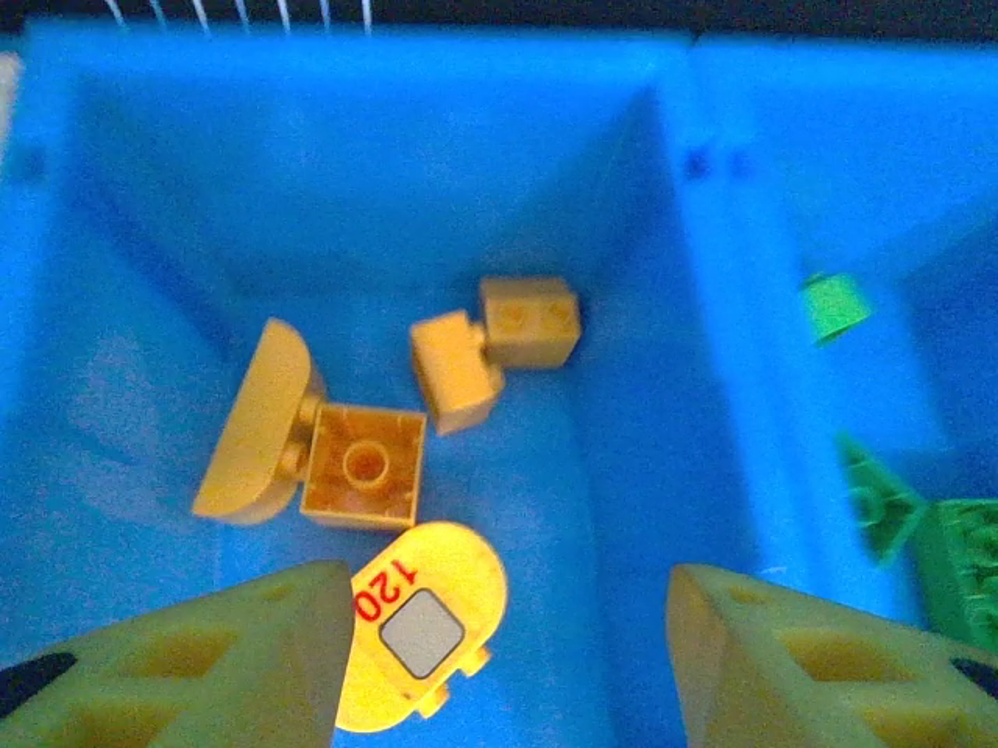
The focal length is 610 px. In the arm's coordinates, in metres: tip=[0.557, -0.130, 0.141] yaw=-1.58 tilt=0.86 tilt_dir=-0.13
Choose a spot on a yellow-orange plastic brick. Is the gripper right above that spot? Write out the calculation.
Yellow-orange plastic brick: at (438, 569)
Where the gripper would land: (465, 603)
Offset right in the image ≈ -0.008 m
Offset up in the image ≈ 0.009 m
Image right, in the arm's axes = (cos(yaw), sin(yaw)) = (cos(-1.58), sin(-1.58)) = (-0.009, -1.000)
Image up, in the arm's axes = (-sin(yaw), cos(yaw)) = (1.000, -0.009)
Move = offset right × image right + offset up × image up = -0.008 × (-0.009, -1.000) + 0.009 × (1.000, -0.009) = (0.009, 0.008) m
New position = tip + move = (0.557, -0.130) + (0.009, 0.008) = (0.566, -0.122) m
Length of the move = √(0.009² + 0.008²) = 0.012 m
Lined up (within 0.02 m)? 0.012 < 0.02, so yes
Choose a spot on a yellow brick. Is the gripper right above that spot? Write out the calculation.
Yellow brick: at (532, 312)
Where the gripper would land: (465, 603)
Offset right in the image ≈ 0.020 m
Offset up in the image ≈ 0.095 m
Image right, in the arm's axes = (cos(yaw), sin(yaw)) = (cos(-1.58), sin(-1.58)) = (-0.009, -1.000)
Image up, in the arm's axes = (-sin(yaw), cos(yaw)) = (1.000, -0.009)
Move = offset right × image right + offset up × image up = 0.020 × (-0.009, -1.000) + 0.095 × (1.000, -0.009) = (0.095, -0.021) m
New position = tip + move = (0.557, -0.130) + (0.095, -0.021) = (0.652, -0.151) m
Length of the move = √(0.095² + (-0.021)²) = 0.097 m
Lined up (within 0.02 m)? 0.097 ≥ 0.02, so no
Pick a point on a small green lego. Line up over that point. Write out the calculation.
Small green lego: at (836, 307)
Where the gripper would land: (465, 603)
Offset right in the image ≈ 0.133 m
Offset up in the image ≈ 0.102 m
Image right, in the arm's axes = (cos(yaw), sin(yaw)) = (cos(-1.58), sin(-1.58)) = (-0.009, -1.000)
Image up, in the arm's axes = (-sin(yaw), cos(yaw)) = (1.000, -0.009)
Move = offset right × image right + offset up × image up = 0.133 × (-0.009, -1.000) + 0.102 × (1.000, -0.009) = (0.101, -0.134) m
New position = tip + move = (0.557, -0.130) + (0.101, -0.134) = (0.658, -0.264) m
Length of the move = √(0.101² + (-0.134)²) = 0.168 m
Already lined up (within 0.02 m)? 0.168 ≥ 0.02, so no
